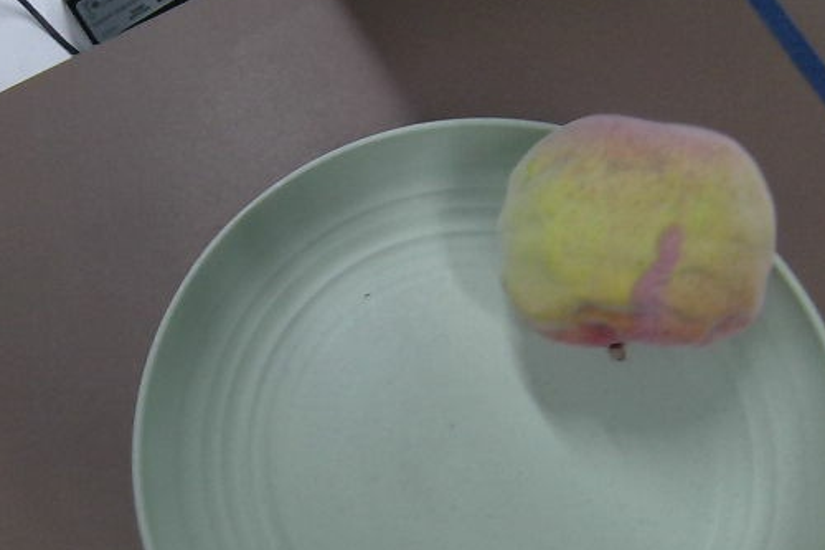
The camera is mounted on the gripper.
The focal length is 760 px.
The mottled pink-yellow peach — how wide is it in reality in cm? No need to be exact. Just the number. 7
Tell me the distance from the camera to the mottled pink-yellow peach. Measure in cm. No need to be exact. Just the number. 21
